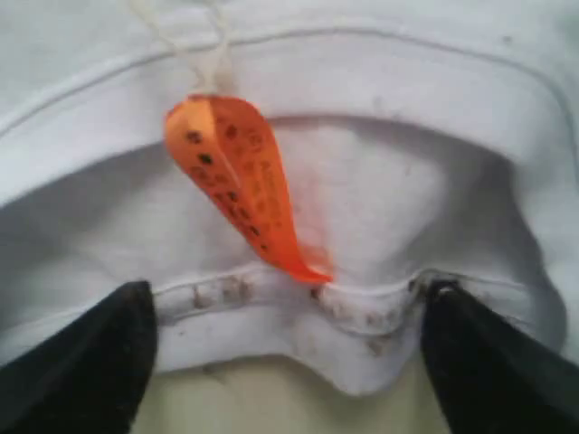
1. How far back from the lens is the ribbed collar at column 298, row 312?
12.0 cm
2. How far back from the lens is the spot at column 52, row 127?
10.1 cm
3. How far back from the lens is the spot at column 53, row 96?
10.0 cm
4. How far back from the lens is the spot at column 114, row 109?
10.0 cm
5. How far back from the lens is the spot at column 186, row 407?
13.0 cm
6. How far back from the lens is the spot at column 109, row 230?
11.2 cm
